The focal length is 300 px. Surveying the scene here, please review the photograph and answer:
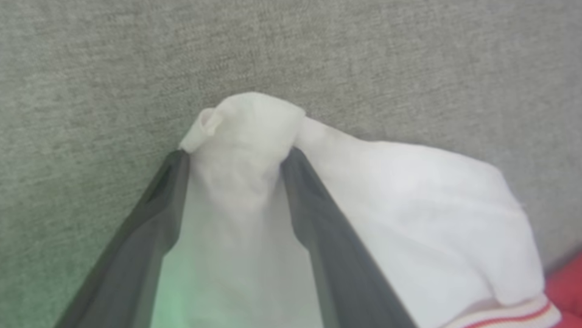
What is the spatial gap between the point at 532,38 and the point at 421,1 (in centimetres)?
5.1

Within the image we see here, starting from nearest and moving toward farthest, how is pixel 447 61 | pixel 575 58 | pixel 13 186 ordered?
pixel 13 186
pixel 447 61
pixel 575 58

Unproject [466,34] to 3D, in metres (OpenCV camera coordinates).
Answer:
(0.061, -0.045, 0.107)

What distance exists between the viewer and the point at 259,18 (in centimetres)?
8.3

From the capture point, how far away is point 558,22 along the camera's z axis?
12.0 centimetres

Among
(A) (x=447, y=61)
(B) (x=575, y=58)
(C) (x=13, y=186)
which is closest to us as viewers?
(C) (x=13, y=186)

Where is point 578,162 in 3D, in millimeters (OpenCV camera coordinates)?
(121, -1, 137)

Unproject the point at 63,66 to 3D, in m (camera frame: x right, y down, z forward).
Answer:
(-0.060, -0.026, 0.069)

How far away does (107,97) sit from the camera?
7.4cm

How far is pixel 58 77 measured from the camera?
0.227ft

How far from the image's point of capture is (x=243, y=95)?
0.283 ft

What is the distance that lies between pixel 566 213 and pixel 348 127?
0.112 m

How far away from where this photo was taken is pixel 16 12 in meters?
0.063

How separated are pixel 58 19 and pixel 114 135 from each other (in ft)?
0.111

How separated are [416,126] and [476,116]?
25mm

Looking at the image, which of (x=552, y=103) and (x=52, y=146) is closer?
(x=52, y=146)

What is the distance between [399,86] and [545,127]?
70mm

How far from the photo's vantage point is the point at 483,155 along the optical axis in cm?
11.9

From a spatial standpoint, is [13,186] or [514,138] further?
[514,138]

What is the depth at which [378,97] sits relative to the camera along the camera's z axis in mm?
100

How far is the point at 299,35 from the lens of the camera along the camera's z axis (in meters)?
0.088

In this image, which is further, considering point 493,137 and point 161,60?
point 493,137

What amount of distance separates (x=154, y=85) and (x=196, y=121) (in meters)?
0.015
